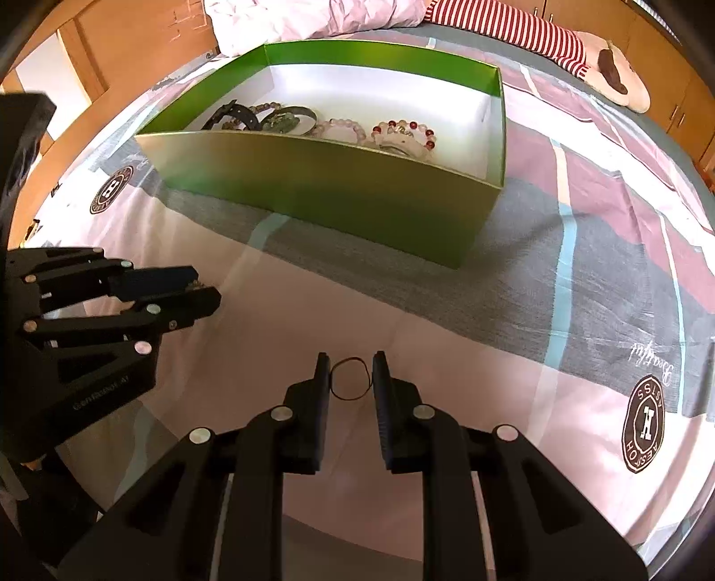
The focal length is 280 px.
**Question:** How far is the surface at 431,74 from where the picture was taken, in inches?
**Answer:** Looks like 8.2 in.

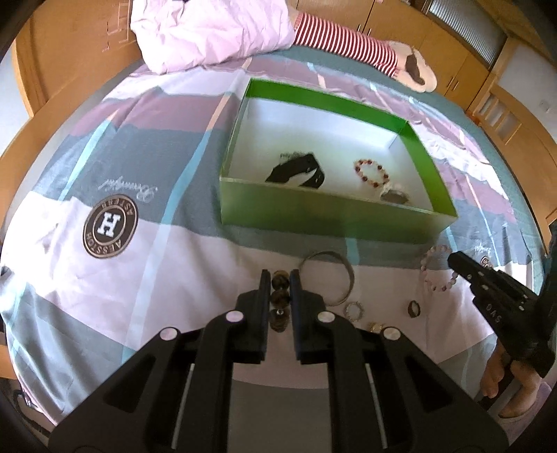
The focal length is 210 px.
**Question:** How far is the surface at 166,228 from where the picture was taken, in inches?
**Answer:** Looks like 8.0 in.

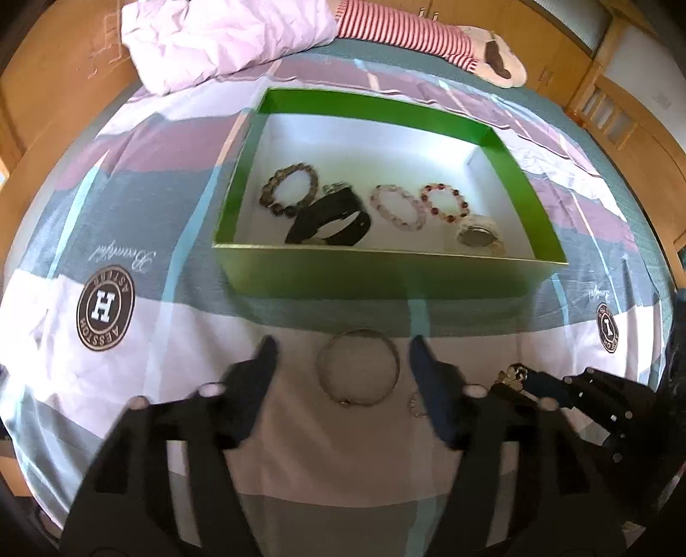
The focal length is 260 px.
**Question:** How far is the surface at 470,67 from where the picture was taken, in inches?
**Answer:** Looks like 25.3 in.

